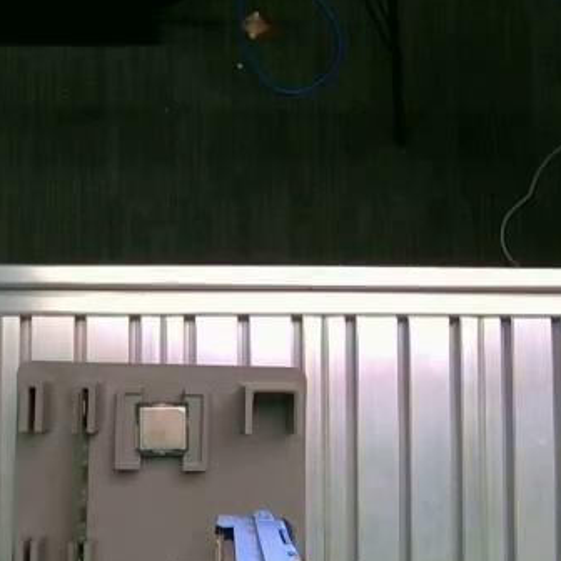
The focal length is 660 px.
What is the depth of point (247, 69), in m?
1.32
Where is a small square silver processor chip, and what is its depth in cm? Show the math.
Position in the image: (159, 421)
Edges: (161, 404), (161, 454)
Apparent size = 454 - 404 = 50 px
Actual size ≈ 3.5 cm
Depth = focal length · actual size / apparent size = 660 · 3.5 / 50 = 46.2 cm
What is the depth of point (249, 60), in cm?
132.5
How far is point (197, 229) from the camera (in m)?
1.31
